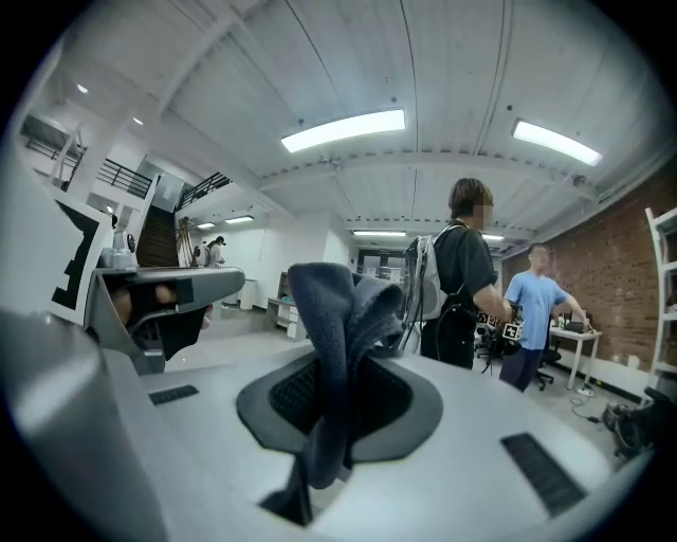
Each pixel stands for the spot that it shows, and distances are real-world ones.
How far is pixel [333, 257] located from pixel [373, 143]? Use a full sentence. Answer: The direct distance between pixel [333, 257] and pixel [373, 143] works out to 252 centimeters.
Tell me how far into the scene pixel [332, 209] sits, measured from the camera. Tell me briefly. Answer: Pixel [332, 209] has a depth from the camera of 348 centimeters.
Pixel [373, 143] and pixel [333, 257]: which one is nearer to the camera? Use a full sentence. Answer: In the comparison between pixel [373, 143] and pixel [333, 257], the closer to the camera is pixel [373, 143].
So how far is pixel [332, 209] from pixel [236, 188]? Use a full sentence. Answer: The segment joining pixel [332, 209] and pixel [236, 188] has a length of 216 centimeters.
